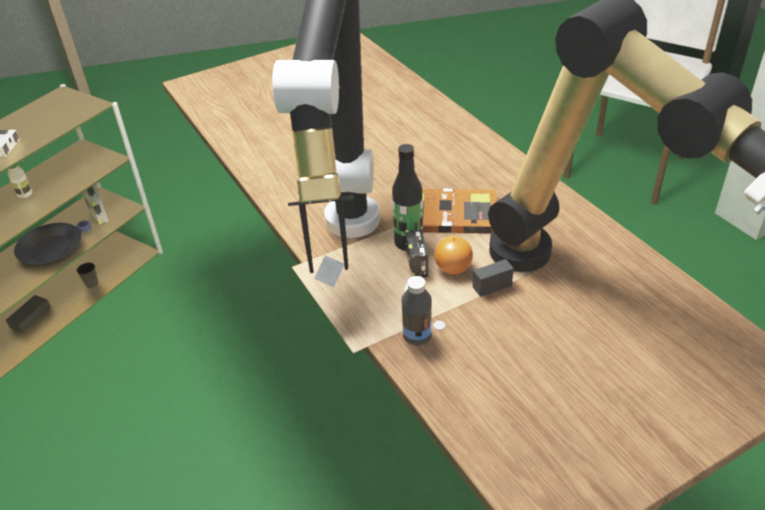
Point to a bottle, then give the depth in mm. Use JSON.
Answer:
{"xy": [417, 312], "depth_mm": 1316}

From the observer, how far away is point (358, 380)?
2.51 metres

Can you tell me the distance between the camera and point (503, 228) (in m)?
1.47

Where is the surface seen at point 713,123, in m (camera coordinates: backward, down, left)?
(-1.072, -0.185, -0.465)

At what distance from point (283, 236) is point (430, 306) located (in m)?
0.44

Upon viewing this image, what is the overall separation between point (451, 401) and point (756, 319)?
179.8 centimetres

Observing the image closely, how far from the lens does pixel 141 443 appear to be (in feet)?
7.75

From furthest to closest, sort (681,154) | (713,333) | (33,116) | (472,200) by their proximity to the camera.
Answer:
1. (33,116)
2. (472,200)
3. (713,333)
4. (681,154)

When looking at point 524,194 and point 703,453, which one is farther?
point 524,194

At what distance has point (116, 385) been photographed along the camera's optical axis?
2541 mm

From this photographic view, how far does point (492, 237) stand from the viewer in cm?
153.4

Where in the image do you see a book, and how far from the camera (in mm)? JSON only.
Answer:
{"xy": [457, 210], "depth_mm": 1628}

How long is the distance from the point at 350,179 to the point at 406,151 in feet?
0.49

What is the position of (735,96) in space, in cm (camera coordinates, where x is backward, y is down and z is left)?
(-110.1, -22.9, -50.8)

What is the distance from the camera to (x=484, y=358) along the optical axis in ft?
4.41

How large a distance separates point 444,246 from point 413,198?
0.11 meters

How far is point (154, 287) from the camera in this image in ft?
9.50

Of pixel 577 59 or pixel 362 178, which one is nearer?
pixel 577 59

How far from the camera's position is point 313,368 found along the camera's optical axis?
2558 millimetres
